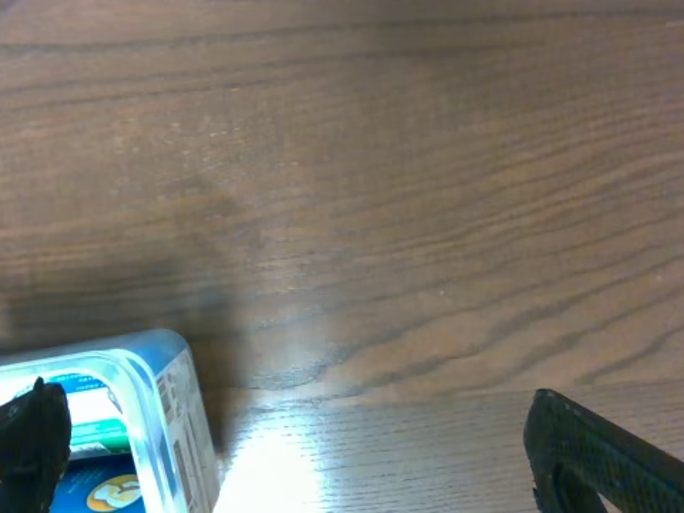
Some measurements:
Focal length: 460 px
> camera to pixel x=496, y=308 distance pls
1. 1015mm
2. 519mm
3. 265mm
3
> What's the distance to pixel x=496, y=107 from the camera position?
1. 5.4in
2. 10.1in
2
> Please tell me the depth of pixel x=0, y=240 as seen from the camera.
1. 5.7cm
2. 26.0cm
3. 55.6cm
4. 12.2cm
2
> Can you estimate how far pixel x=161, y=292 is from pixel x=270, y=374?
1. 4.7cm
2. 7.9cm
2
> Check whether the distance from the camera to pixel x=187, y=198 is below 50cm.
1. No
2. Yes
2
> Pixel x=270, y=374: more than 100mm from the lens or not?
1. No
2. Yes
2
